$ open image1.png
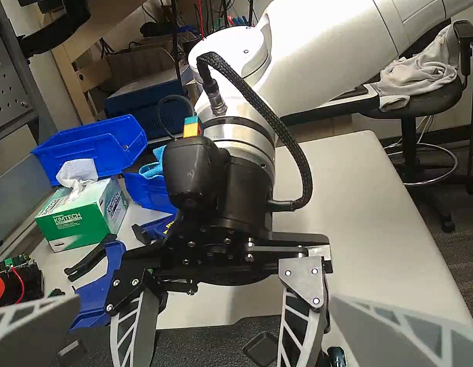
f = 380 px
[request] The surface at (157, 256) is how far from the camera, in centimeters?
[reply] 25.9 cm.
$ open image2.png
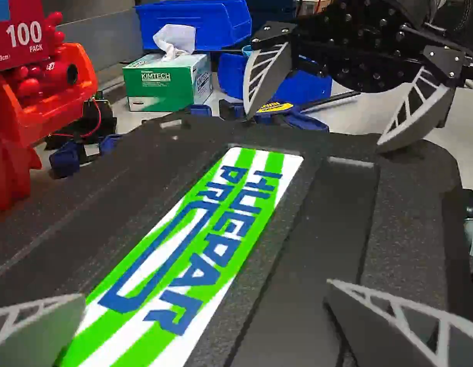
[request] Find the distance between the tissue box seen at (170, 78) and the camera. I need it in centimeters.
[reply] 59.0 cm.
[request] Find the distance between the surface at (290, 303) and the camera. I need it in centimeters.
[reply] 11.4 cm.
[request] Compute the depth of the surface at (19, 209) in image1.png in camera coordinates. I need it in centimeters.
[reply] 60.4 cm.
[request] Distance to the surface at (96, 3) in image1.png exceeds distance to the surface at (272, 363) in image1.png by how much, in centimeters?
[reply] 66.3 cm.
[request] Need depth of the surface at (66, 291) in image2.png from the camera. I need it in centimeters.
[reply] 11.7 cm.
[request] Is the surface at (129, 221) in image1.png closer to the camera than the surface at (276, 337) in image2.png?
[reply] No.
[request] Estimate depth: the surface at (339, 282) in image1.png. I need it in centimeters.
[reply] 41.6 cm.
